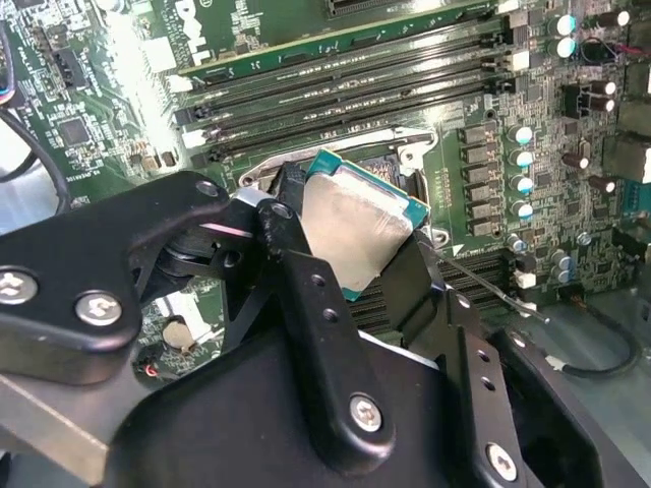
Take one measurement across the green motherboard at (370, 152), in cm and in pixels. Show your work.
Actual span ≈ 28.0 cm
Edge pixels: (52, 152), (602, 152)
Span in pixels = 602 - 52 = 550 px
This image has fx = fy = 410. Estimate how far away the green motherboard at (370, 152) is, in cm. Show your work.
Distance = focal length * actual span / span in pixels = 410 * 28.0 / 550 = 20.9 cm
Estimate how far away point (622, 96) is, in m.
0.20
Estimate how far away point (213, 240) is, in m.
0.10
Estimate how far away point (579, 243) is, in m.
0.23
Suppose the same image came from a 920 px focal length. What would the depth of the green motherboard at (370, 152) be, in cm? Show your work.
Distance = focal length * actual span / span in pixels = 920 * 28.0 / 550 = 46.8 cm
